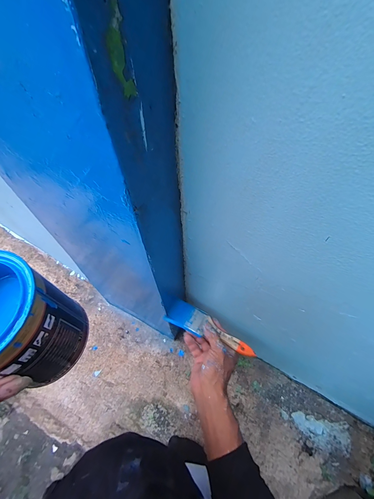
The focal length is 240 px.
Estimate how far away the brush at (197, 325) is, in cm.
48.1
